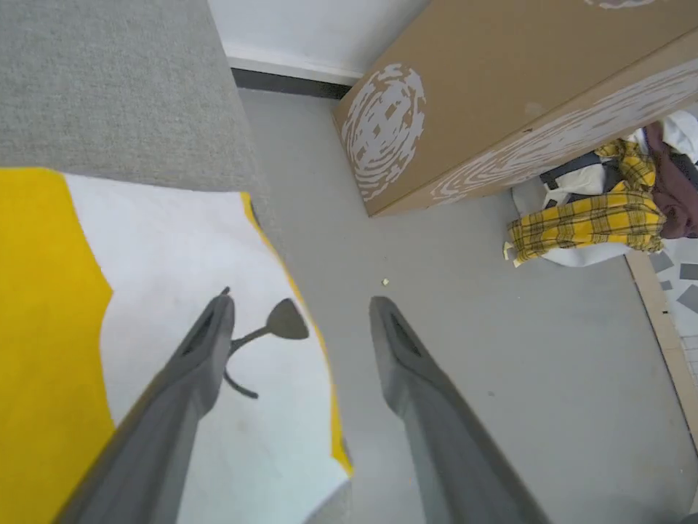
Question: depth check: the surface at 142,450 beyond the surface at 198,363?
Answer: no

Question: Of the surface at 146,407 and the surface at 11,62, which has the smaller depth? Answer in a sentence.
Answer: Of the surface at 146,407 and the surface at 11,62, the shallower in depth is the surface at 146,407.

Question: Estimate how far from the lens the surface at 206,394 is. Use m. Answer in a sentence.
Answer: In camera coordinates, the surface at 206,394 has a depth of 0.080 m.

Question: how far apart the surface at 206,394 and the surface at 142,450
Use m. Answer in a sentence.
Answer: Measured in 3D, the distance from the surface at 206,394 to the surface at 142,450 is 0.021 m.

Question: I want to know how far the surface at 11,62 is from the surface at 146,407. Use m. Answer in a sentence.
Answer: As the crow flies, the surface at 11,62 to the surface at 146,407 is 0.159 m.

